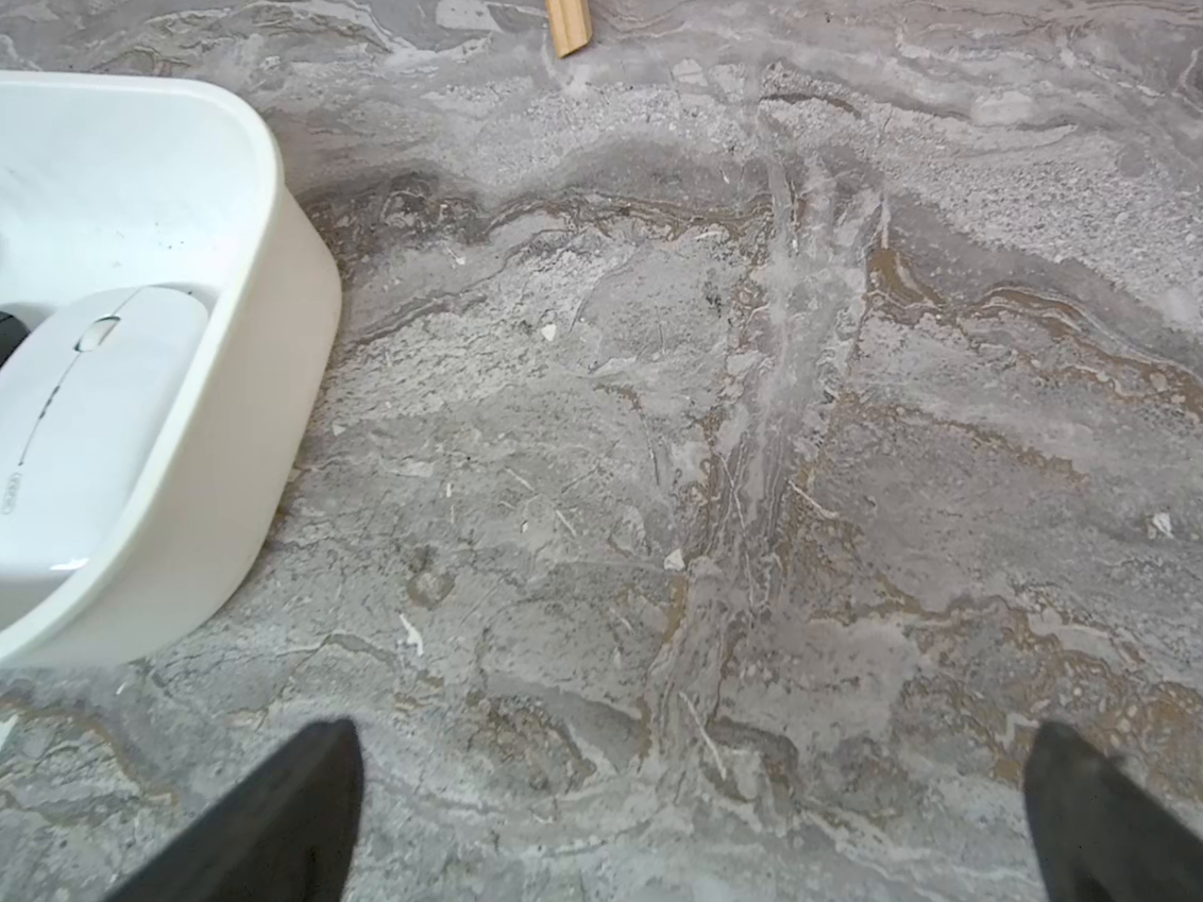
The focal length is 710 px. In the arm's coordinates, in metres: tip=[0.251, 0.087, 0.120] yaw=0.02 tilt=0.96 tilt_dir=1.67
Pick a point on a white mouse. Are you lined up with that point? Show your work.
White mouse: pixel (63, 425)
Where the gripper would land if lowered vertically: (738, 758)
Error right in the image: about -0.199 m
Error up in the image: about 0.081 m
Image right, in the arm's axes = (cos(yaw), sin(yaw)) = (cos(0.02), sin(0.02)) = (1.000, 0.020)
Image up, in the arm's axes = (-sin(yaw), cos(yaw)) = (-0.020, 1.000)
Move = error right * image right + error up * image up = -0.199 * (1.000, 0.020) + 0.081 * (-0.020, 1.000) = (-0.201, 0.077) m
New position = tip + move = (0.251, 0.087) + (-0.201, 0.077) = (0.050, 0.164) m
Length of the move = sqrt((-0.201)^2 + 0.077^2) = 0.215 m
Lined up (within 0.02 m)? 0.215 >= 0.02, so no
